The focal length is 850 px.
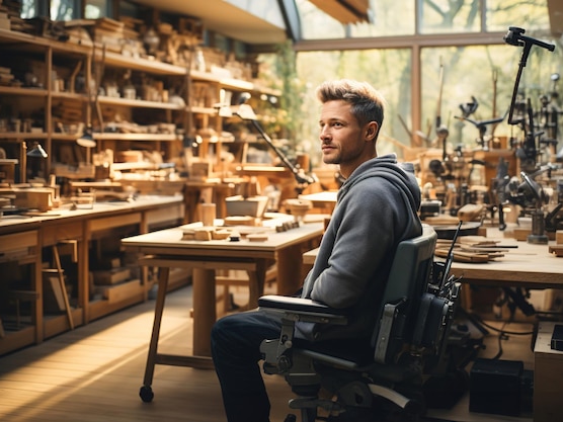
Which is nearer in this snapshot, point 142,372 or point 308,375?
point 308,375

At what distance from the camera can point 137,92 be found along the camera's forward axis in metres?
8.06

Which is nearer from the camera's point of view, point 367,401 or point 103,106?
point 367,401

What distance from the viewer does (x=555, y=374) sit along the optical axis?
3867 millimetres

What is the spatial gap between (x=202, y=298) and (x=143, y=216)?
1978mm

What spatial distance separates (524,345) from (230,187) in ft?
10.8

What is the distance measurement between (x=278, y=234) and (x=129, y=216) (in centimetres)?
216

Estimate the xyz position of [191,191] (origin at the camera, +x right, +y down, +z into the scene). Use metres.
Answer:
(-0.83, -0.18, 7.95)

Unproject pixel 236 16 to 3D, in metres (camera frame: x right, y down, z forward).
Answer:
(-0.50, -2.16, 9.47)

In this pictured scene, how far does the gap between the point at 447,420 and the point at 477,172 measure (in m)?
6.29

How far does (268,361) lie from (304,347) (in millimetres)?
142

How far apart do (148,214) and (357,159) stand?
13.2 feet

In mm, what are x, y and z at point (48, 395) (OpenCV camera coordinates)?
(-1250, 987, 4559)

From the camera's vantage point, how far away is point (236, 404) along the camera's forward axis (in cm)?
315

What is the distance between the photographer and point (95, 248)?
718cm

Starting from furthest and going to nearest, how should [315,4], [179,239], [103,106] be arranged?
[315,4] → [103,106] → [179,239]

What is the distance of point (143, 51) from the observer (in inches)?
305

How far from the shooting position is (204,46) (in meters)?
10.3

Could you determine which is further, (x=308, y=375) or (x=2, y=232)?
(x=2, y=232)

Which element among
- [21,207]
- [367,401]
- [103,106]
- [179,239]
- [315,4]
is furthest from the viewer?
[315,4]

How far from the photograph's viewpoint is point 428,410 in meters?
4.31

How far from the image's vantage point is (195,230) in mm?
4548

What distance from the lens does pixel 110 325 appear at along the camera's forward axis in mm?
6313
